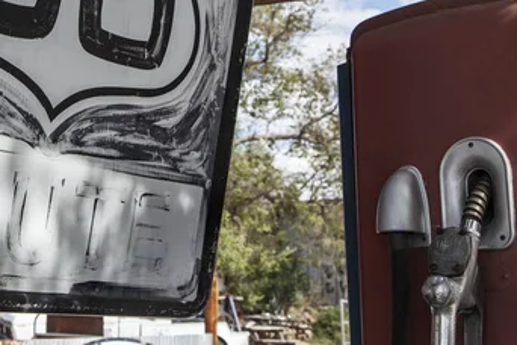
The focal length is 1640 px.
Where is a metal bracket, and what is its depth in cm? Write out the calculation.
Location: (458, 188)
Edges: (461, 139), (501, 248)
Span in pixels = sqrt((501 - 461)^2 + (248 - 139)^2) = 116 px
Physical span: about 17.0 cm
Distance from the camera = focal length * physical span / span in pixels = 1640 * 17.0 / 116 = 240.3 cm
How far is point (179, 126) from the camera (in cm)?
247.8
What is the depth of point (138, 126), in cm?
240.6
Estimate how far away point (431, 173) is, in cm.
245.5
